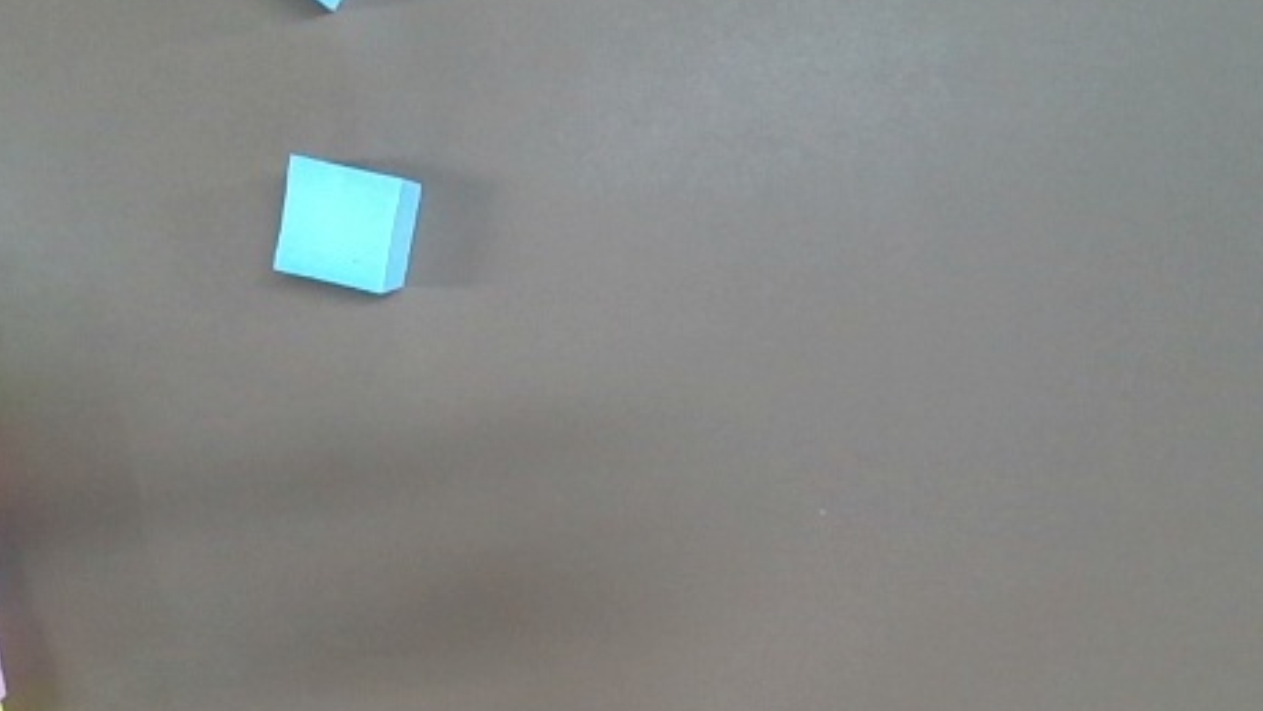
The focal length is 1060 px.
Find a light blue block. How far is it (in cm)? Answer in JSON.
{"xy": [351, 217], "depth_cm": 55.5}
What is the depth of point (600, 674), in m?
0.68
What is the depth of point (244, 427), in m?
0.64
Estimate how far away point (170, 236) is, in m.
0.61
